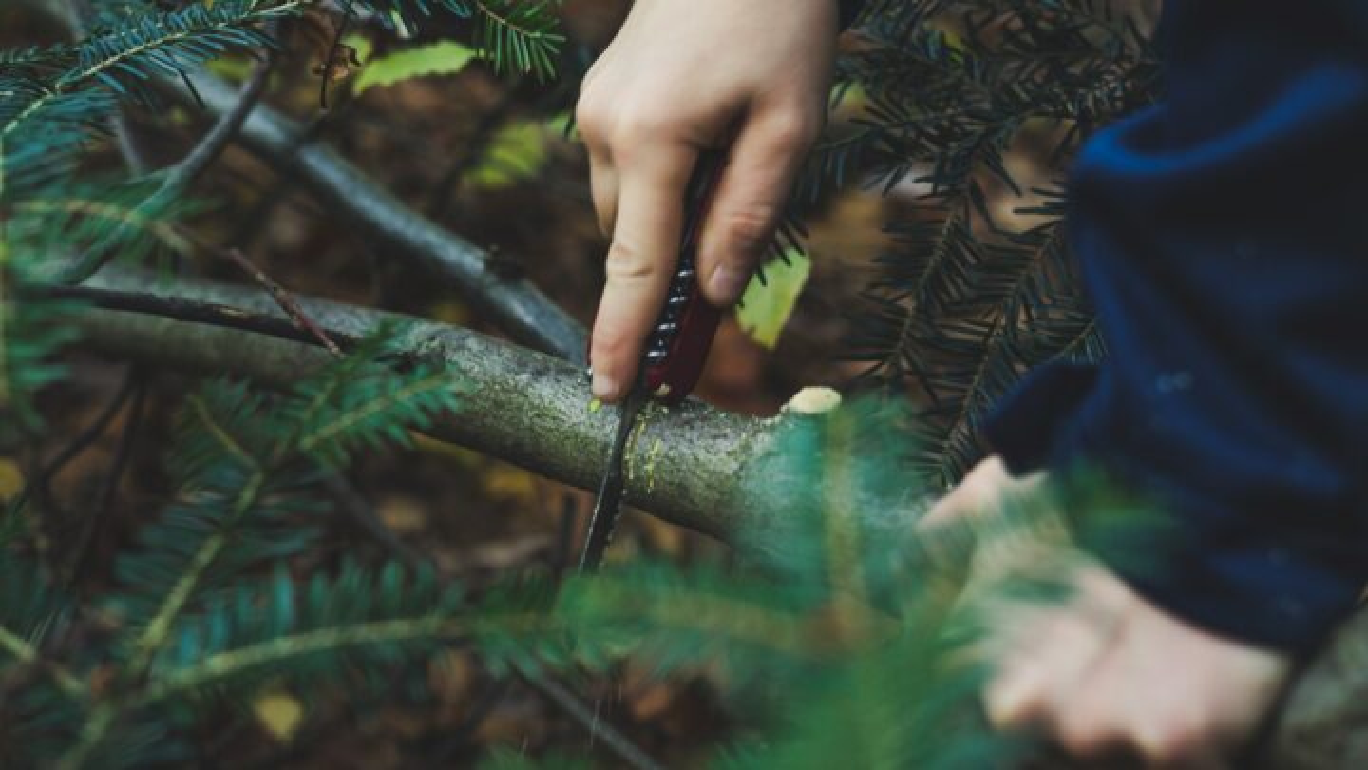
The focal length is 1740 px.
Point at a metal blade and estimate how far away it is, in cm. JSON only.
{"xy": [610, 485], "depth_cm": 57.5}
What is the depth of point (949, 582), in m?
0.389
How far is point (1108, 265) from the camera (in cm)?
47.5
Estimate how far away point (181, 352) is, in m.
0.723
